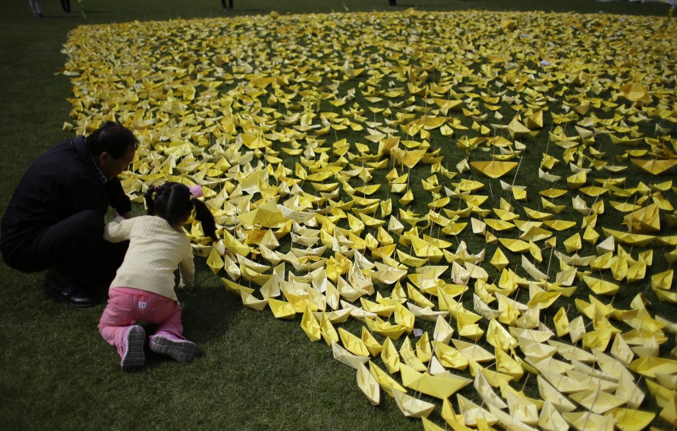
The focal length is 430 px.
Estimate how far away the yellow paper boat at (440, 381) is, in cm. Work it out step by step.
Endpoints: (400, 367), (471, 382)
True span ≈ 28.3 cm
Span in the image = √((471 − 400)² + (382 − 367)²) = 73 px
Depth = focal length × true span / span in the image = 430 × 28.3 / 73 = 166.7 cm
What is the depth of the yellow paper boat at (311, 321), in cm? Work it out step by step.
Endpoints: (304, 310), (320, 339)
True span ≈ 15.3 cm
Span in the image = √((320 − 304)² + (339 − 310)²) = 33 px
Depth = focal length × true span / span in the image = 430 × 15.3 / 33 = 199.4 cm
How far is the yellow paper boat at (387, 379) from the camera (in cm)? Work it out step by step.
Endpoints: (368, 362), (406, 393)
True span ≈ 19.4 cm
Span in the image = √((406 − 368)² + (393 − 362)²) = 49 px
Depth = focal length × true span / span in the image = 430 × 19.4 / 49 = 170.2 cm
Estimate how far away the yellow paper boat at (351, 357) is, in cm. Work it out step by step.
Endpoints: (331, 344), (368, 361)
True span ≈ 17.1 cm
Span in the image = √((368 − 331)² + (361 − 344)²) = 41 px
Depth = focal length × true span / span in the image = 430 × 17.1 / 41 = 179.3 cm
